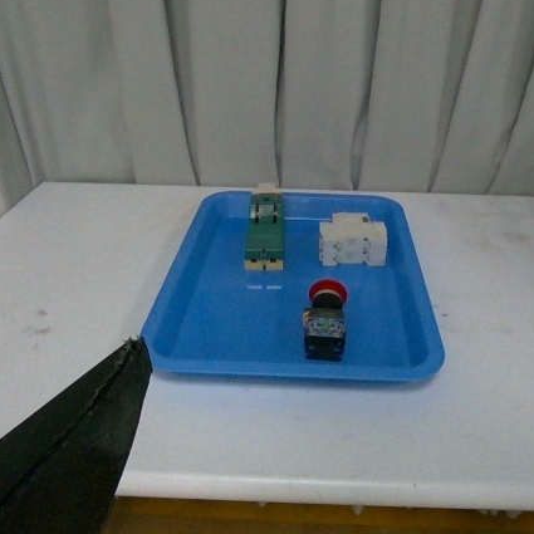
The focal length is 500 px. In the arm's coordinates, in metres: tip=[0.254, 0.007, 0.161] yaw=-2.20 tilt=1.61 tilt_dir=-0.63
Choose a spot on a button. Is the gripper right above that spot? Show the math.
Button: at (326, 321)
Spot straight below the gripper: below the image
Offset right in the image ≈ 0.021 m
Offset up in the image ≈ 0.282 m
Image right, in the arm's axes = (cos(yaw), sin(yaw)) = (cos(-2.20), sin(-2.20)) = (-0.589, -0.808)
Image up, in the arm's axes = (-sin(yaw), cos(yaw)) = (0.808, -0.589)
Move = offset right × image right + offset up × image up = 0.021 × (-0.589, -0.808) + 0.282 × (0.808, -0.589) = (0.215, -0.183) m
New position = tip + move = (0.254, 0.007) + (0.215, -0.183) = (0.469, -0.176) m
Distance to move = √(0.215² + (-0.183)²) = 0.282 m
Lined up (within 0.02 m)? 0.282 ≥ 0.02, so no
